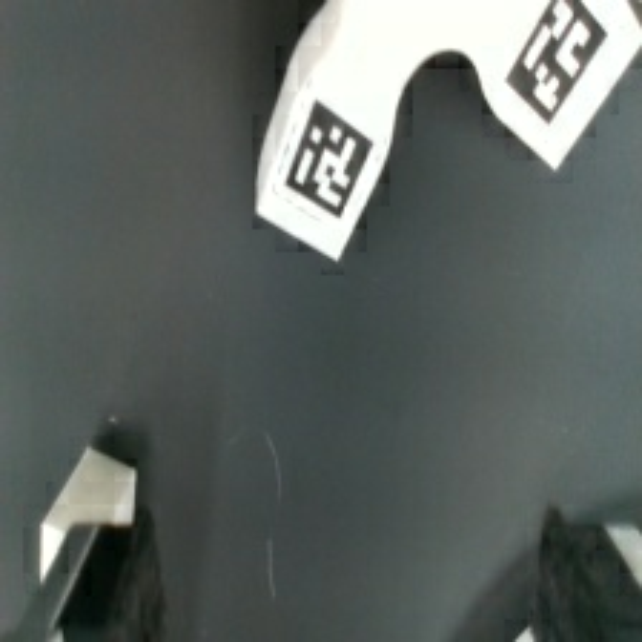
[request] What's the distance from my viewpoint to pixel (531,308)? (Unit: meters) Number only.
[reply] 0.161
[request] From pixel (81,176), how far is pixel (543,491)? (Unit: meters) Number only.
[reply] 0.185
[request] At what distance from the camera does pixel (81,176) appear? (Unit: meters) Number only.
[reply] 0.163
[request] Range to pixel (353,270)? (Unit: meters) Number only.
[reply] 0.163
